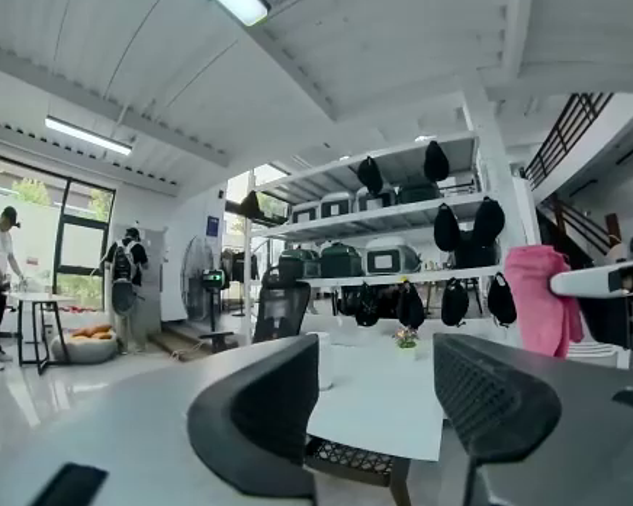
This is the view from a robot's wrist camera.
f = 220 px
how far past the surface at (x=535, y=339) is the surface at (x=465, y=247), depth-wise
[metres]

~0.99 meters.

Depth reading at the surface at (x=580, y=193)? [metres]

~2.67 meters.

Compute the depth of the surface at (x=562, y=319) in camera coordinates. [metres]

~0.13 meters.

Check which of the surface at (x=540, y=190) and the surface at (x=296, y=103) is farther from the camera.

The surface at (x=540, y=190).

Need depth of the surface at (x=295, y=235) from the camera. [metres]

~2.06 meters.

